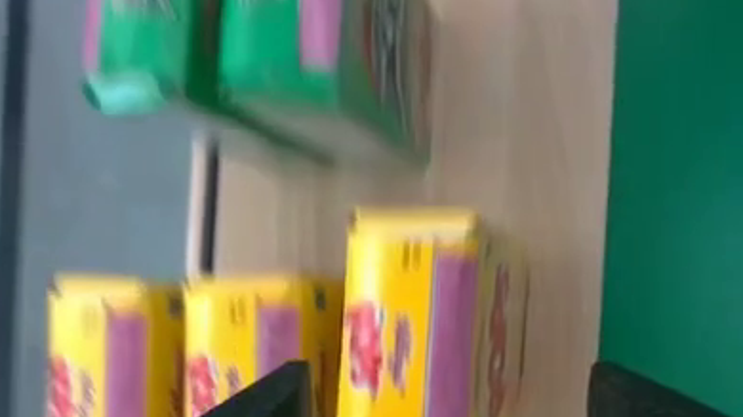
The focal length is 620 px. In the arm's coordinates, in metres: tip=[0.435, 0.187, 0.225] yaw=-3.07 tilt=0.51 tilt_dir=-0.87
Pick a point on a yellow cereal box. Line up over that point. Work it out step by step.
Yellow cereal box: pixel (439, 282)
Where the gripper would land: (543, 344)
Offset right in the picture ≈ -0.016 m
Offset up in the picture ≈ 0.021 m
Picture right, in the arm's axes = (cos(yaw), sin(yaw)) = (cos(-3.07), sin(-3.07)) = (-0.997, -0.072)
Picture up, in the arm's axes = (-sin(yaw), cos(yaw)) = (0.072, -0.997)
Move = offset right · picture right + offset up · picture up = -0.016 · (-0.997, -0.072) + 0.021 · (0.072, -0.997) = (0.017, -0.020) m
New position = tip + move = (0.435, 0.187) + (0.017, -0.020) = (0.452, 0.167) m
Length of the move = √(0.017² + (-0.020)²) = 0.026 m
Already lined up (within 0.02 m)? 0.026 ≥ 0.02, so no
